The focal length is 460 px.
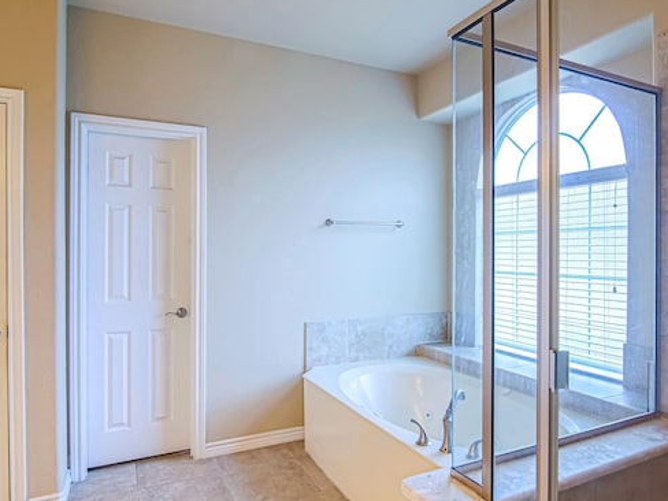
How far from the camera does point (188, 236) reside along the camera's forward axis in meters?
2.91

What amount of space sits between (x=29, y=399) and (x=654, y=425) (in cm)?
280

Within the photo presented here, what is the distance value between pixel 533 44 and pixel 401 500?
1.82 meters

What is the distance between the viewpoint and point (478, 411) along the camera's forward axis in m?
1.57

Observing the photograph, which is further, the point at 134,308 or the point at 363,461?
the point at 134,308

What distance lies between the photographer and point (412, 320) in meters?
3.52

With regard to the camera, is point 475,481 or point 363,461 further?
point 363,461

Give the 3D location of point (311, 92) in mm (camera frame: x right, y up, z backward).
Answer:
(-153, 1094, -3202)

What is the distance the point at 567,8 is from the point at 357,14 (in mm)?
1451

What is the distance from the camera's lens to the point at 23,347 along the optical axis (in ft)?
7.23

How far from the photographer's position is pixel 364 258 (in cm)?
337

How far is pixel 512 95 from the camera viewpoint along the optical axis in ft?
4.87

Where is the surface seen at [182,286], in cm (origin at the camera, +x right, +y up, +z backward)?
(-95, -23, -290)

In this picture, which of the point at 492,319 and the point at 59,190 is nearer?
the point at 492,319

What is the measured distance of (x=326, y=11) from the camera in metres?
2.64

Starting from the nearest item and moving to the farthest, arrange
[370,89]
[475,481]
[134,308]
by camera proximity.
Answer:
[475,481]
[134,308]
[370,89]

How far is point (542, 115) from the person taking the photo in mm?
1349

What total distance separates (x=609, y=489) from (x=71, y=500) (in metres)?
2.49

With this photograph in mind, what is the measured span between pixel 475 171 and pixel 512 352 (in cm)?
66

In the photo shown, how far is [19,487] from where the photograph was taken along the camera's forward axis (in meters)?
2.18

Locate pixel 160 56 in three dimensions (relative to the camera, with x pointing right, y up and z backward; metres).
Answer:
(-1.03, 1.16, -2.80)

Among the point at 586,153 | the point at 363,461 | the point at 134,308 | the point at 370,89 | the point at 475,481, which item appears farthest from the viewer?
the point at 370,89

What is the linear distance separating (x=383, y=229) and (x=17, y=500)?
8.66 feet
